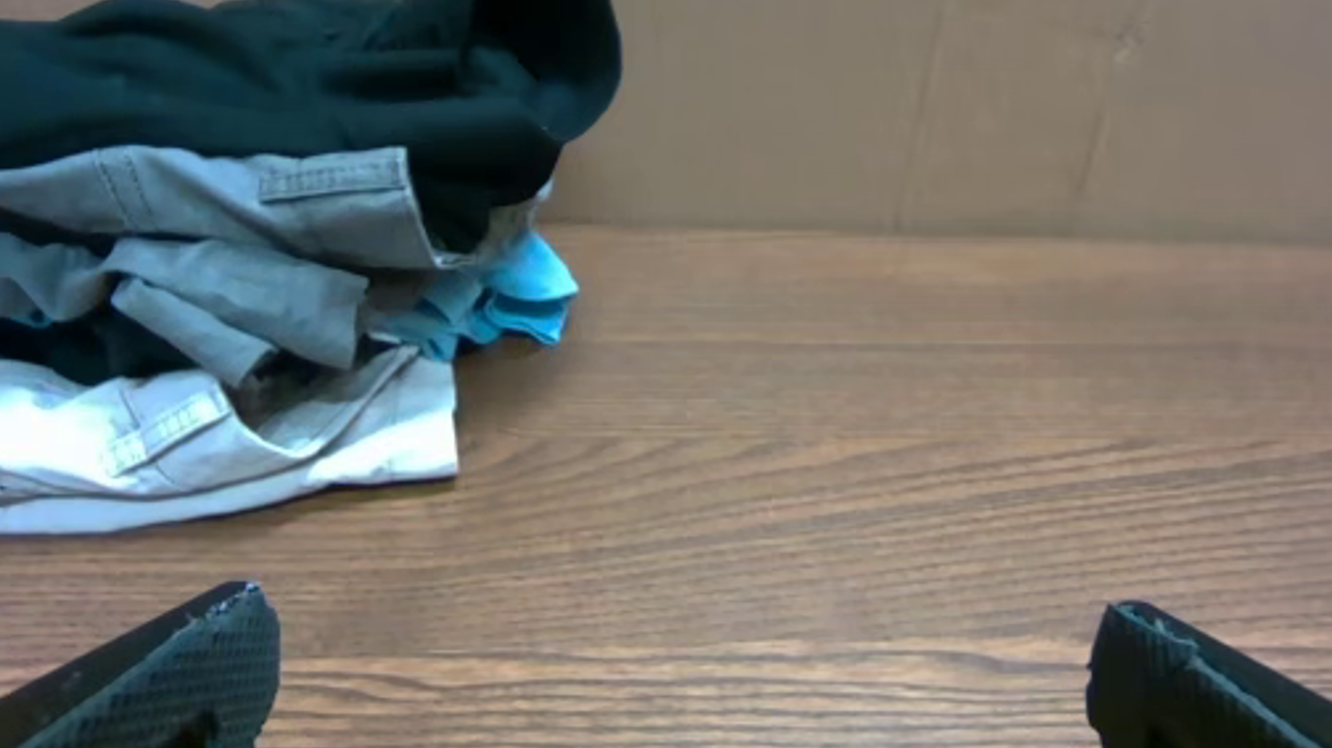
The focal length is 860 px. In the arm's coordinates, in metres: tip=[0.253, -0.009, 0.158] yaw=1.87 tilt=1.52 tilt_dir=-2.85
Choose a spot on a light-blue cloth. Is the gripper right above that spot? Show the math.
Light-blue cloth: pixel (495, 299)
Spot straight below the gripper: below the picture
Offset right in the picture ≈ -0.093 m
Offset up in the picture ≈ 0.346 m
Picture right, in the arm's axes = (cos(yaw), sin(yaw)) = (cos(1.87), sin(1.87)) = (-0.295, 0.956)
Picture up, in the arm's axes = (-sin(yaw), cos(yaw)) = (-0.956, -0.295)
Move = offset right × picture right + offset up × picture up = -0.093 × (-0.295, 0.956) + 0.346 × (-0.956, -0.295) = (-0.303, -0.191) m
New position = tip + move = (0.253, -0.009) + (-0.303, -0.191) = (-0.050, -0.200) m
Length of the move = √((-0.303)² + (-0.191)²) = 0.358 m
Lined up (within 0.02 m)? 0.358 ≥ 0.02, so no
